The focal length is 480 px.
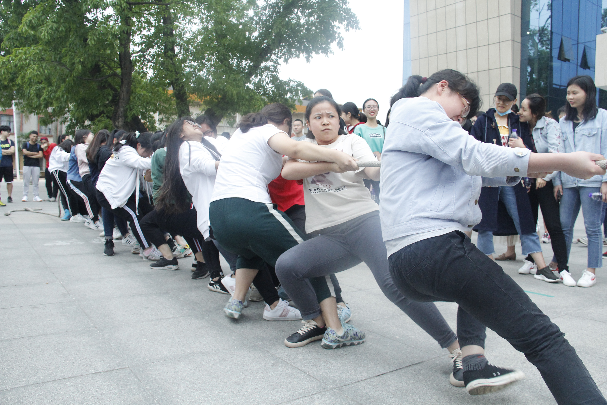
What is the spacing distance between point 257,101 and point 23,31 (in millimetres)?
7562

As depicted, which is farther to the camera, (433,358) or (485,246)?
(485,246)

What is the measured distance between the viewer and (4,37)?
15375 mm

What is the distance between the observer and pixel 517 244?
6965 millimetres

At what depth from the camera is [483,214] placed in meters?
5.03

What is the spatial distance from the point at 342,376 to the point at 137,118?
15608 mm

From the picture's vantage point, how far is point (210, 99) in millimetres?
17359

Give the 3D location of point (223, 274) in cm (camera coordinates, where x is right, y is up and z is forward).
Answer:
(-83, -75, 498)

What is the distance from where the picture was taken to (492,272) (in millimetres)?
1838

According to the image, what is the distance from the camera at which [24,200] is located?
47.3 ft

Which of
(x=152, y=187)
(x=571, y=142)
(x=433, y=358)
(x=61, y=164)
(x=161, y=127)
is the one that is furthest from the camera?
(x=161, y=127)

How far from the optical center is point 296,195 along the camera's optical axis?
3.92 metres

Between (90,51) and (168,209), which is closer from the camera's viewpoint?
(168,209)

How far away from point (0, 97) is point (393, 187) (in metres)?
19.0

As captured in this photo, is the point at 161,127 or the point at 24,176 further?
the point at 161,127

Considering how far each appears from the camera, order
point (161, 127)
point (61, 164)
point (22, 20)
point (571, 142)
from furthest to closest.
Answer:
point (161, 127) > point (22, 20) > point (61, 164) > point (571, 142)

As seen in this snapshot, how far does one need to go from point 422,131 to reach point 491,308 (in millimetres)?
729

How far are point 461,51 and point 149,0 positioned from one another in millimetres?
17660

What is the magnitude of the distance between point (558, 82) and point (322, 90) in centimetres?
2174

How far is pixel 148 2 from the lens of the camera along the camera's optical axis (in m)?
14.4

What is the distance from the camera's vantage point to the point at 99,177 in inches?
245

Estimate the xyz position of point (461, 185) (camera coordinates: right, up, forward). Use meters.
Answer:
(0.65, 0.07, 1.97)

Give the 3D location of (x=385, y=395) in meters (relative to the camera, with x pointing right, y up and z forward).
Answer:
(0.41, -0.95, 2.35)
